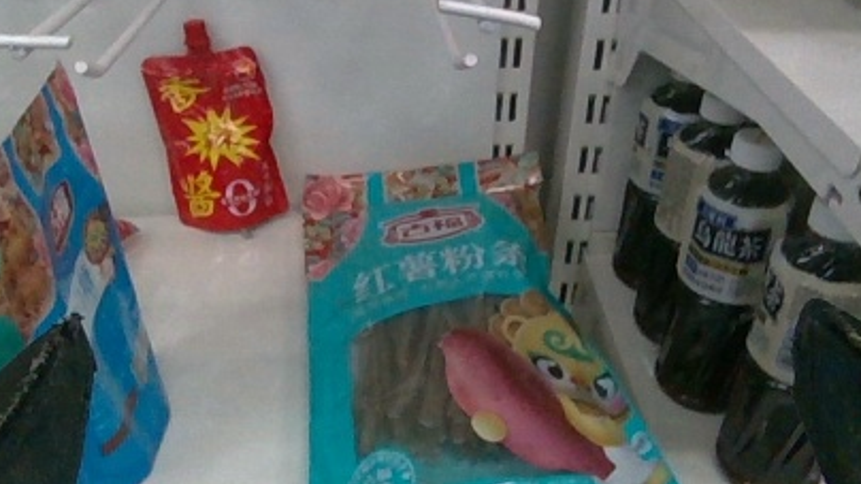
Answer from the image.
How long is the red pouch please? Maybe 17.7 centimeters.
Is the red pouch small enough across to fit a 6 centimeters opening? No
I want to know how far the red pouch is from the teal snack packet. Just about 30.7 centimeters.
